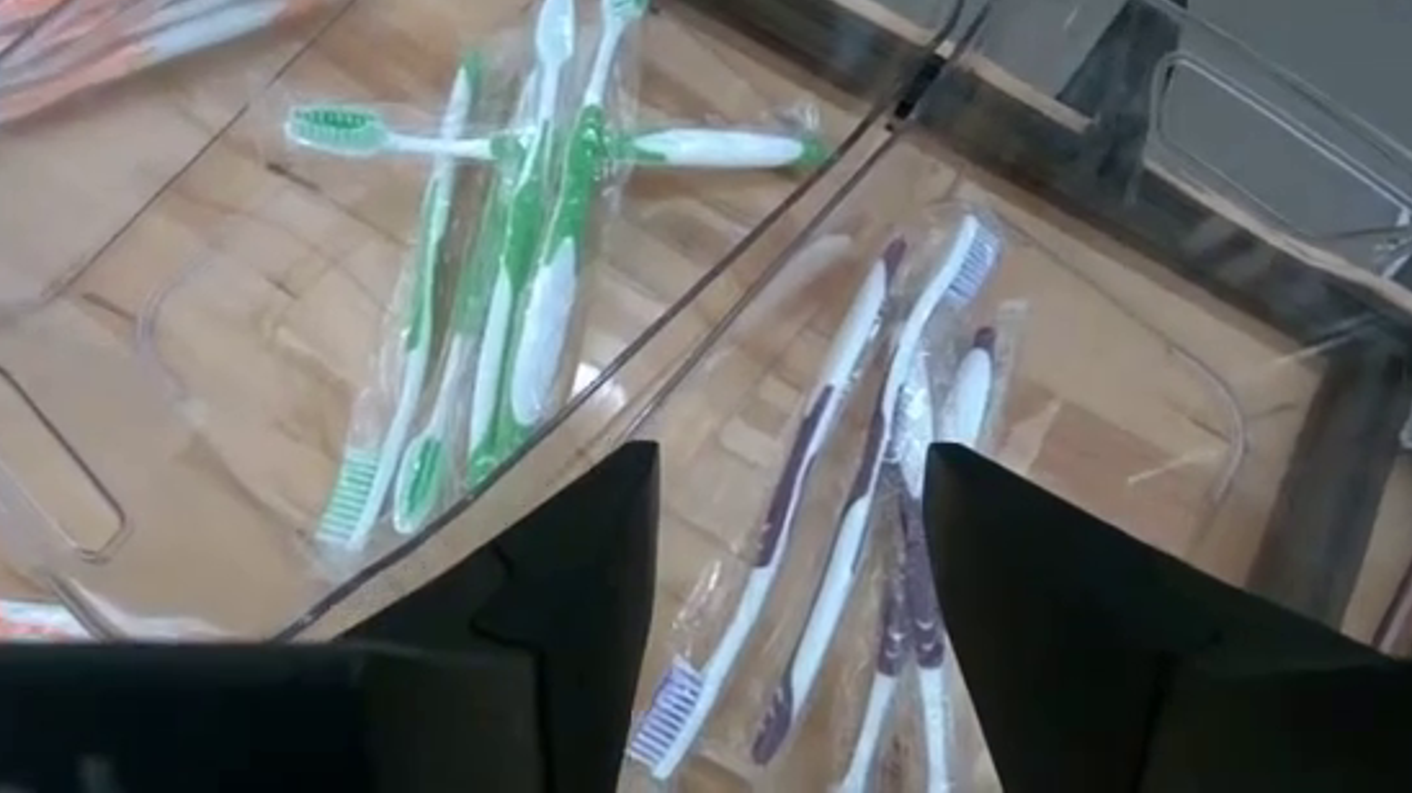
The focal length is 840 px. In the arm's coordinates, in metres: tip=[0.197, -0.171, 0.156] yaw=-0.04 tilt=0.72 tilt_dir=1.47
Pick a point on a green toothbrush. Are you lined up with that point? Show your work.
Green toothbrush: pixel (550, 307)
Where the gripper would land if lowered straight down: (718, 576)
Offset right in the picture ≈ -0.055 m
Offset up in the picture ≈ 0.079 m
Picture right, in the arm's axes = (cos(yaw), sin(yaw)) = (cos(-0.04), sin(-0.04)) = (0.999, -0.040)
Picture up, in the arm's axes = (-sin(yaw), cos(yaw)) = (0.040, 0.999)
Move = offset right × picture right + offset up × picture up = -0.055 × (0.999, -0.040) + 0.079 × (0.040, 0.999) = (-0.052, 0.081) m
New position = tip + move = (0.197, -0.171) + (-0.052, 0.081) = (0.145, -0.090) m
Distance to move = √((-0.052)² + 0.081²) = 0.096 m
Lined up (within 0.02 m)? 0.096 ≥ 0.02, so no
